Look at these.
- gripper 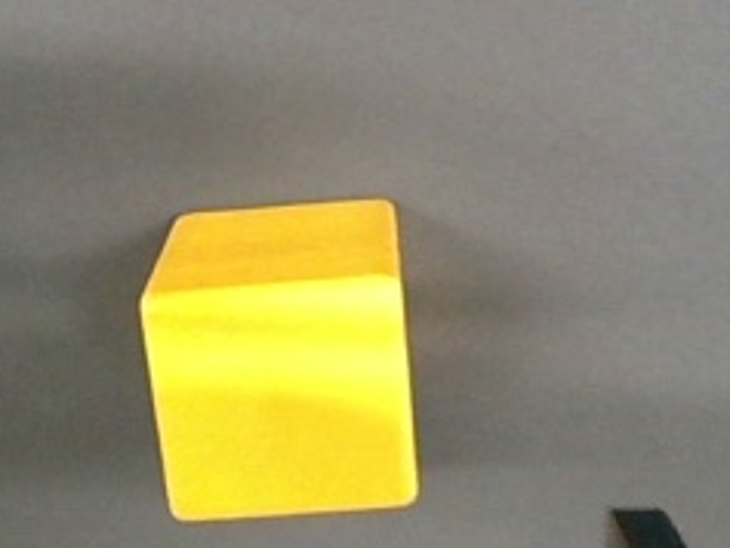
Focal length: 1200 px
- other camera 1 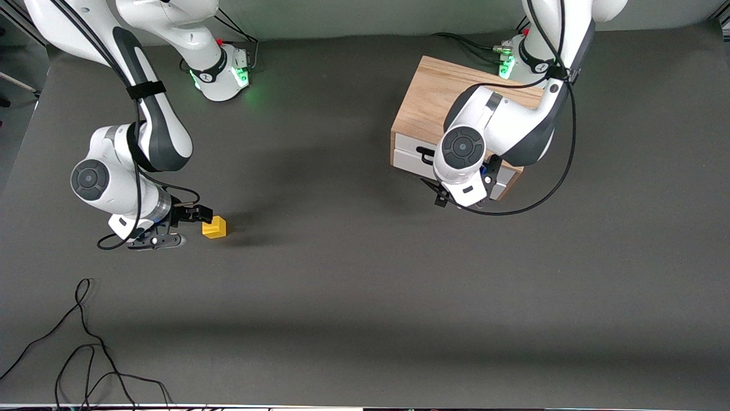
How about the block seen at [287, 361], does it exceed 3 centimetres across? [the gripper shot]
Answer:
Yes.
